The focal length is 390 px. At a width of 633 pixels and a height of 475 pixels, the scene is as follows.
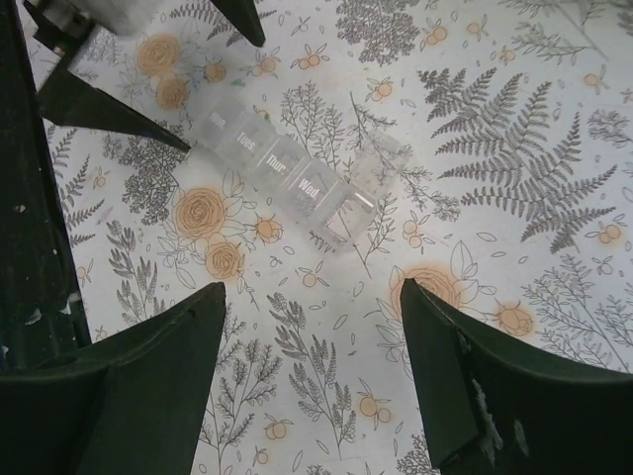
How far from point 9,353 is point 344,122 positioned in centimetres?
30.8

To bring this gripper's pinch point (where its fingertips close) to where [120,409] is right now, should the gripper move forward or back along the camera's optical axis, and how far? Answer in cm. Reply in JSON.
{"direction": "back", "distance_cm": 7.8}

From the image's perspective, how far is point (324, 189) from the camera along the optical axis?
0.826 ft

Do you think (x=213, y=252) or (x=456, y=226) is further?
(x=213, y=252)

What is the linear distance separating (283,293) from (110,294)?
132 mm

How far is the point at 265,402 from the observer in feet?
0.837

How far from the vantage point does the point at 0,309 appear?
0.301 m

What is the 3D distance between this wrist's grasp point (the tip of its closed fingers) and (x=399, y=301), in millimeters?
120

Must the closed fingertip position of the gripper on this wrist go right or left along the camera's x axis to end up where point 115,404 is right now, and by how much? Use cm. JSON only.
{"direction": "left", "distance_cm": 3.5}

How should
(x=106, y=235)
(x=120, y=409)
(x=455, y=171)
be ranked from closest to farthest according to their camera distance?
(x=120, y=409)
(x=455, y=171)
(x=106, y=235)

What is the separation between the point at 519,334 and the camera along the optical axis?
23.9 centimetres

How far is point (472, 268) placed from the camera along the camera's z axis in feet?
0.823

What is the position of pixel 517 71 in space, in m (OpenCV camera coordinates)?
(0.142, -0.120, 0.271)

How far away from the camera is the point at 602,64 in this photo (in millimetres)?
263

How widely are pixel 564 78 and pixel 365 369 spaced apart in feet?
0.787

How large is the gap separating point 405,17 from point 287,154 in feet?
0.478

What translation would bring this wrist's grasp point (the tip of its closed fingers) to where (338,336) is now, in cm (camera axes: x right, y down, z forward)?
(1.6, 4.3, 10.6)

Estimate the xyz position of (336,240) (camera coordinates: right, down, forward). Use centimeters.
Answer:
(1.4, -0.1, 26.8)

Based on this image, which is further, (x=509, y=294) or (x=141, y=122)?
(x=509, y=294)

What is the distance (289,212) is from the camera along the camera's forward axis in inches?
10.94

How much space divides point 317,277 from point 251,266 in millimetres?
48

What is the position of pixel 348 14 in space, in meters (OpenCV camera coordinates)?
(0.025, -0.178, 0.301)

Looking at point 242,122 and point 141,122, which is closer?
point 141,122

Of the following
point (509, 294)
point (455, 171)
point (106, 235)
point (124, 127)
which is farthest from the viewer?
point (106, 235)

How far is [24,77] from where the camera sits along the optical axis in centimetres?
34.3

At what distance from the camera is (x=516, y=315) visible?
24.1 cm

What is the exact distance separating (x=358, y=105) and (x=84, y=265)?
0.788ft
